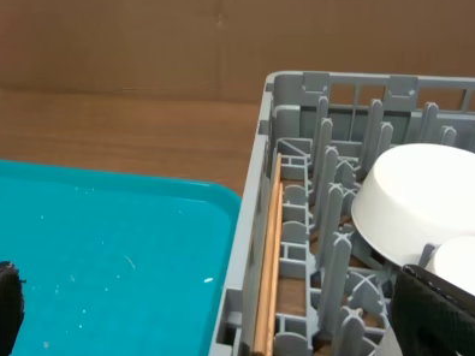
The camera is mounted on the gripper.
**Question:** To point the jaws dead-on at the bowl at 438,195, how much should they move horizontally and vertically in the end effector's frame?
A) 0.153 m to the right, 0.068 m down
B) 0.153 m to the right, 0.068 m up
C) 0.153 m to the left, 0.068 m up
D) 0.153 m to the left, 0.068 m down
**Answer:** A

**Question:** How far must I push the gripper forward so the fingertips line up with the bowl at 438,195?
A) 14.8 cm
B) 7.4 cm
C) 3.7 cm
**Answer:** A

